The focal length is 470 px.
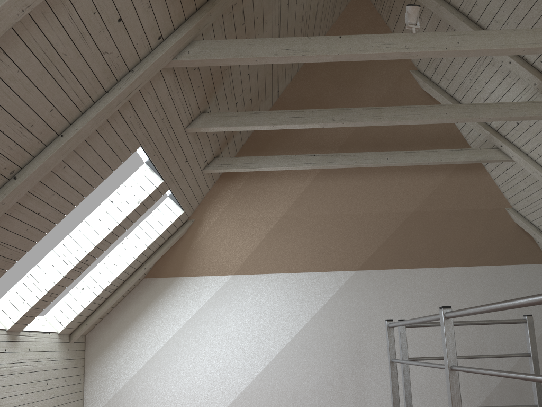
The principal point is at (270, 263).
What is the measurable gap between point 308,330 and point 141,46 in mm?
2504

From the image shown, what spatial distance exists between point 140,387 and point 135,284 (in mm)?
811

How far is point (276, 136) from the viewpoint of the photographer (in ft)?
10.8

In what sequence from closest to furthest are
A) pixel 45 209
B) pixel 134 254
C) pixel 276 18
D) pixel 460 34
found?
pixel 460 34
pixel 45 209
pixel 276 18
pixel 134 254

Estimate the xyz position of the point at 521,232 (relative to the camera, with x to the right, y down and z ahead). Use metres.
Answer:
(1.97, -0.25, 3.67)

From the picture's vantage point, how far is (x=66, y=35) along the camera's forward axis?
4.80 ft

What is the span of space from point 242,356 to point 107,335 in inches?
43.0

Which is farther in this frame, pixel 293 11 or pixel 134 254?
pixel 134 254

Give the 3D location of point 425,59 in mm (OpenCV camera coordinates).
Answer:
(995, -1313, 2992)

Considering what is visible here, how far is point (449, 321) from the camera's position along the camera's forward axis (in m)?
1.53

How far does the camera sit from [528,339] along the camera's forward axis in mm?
2352

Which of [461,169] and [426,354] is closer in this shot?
[461,169]

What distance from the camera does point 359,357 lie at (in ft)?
12.1

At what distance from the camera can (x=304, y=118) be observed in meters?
2.50

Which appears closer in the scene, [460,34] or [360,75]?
[460,34]

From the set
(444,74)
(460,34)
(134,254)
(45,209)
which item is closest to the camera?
(460,34)

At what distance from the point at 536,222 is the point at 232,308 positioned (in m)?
2.42

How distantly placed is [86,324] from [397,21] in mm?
2961

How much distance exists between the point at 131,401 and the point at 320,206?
6.91 feet

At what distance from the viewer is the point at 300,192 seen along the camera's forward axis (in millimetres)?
3489

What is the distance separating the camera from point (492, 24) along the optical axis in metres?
2.44

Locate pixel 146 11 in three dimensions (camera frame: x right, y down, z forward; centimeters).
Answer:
(-44, -90, 165)

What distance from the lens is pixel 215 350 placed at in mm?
3691
